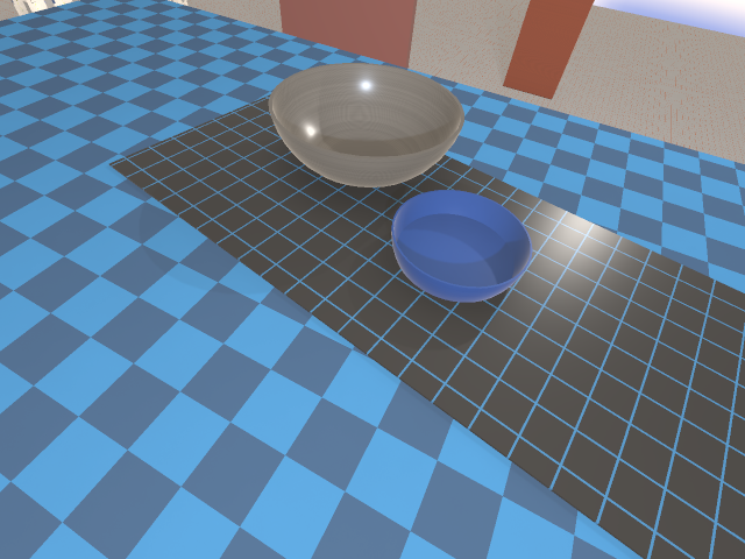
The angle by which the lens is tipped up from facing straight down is 40 degrees.
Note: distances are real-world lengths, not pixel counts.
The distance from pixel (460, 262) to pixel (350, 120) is 0.201 meters.
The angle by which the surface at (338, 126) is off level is 36 degrees.
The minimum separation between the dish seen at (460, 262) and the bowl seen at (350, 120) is 0.016 meters.
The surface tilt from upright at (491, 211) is 10 degrees.
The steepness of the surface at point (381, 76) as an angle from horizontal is 75 degrees.
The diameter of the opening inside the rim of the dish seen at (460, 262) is 0.100 meters.
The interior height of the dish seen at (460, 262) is 0.020 meters.
